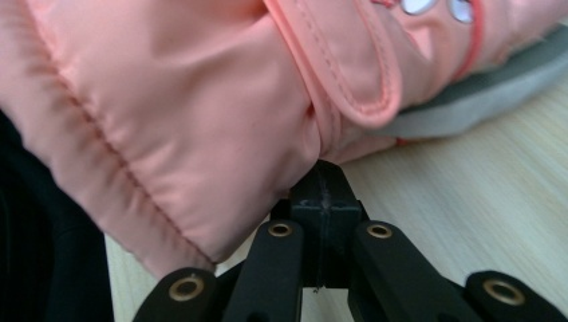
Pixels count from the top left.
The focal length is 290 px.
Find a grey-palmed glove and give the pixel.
not in frame

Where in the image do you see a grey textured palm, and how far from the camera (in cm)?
not in this picture

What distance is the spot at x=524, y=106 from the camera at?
13.3 cm

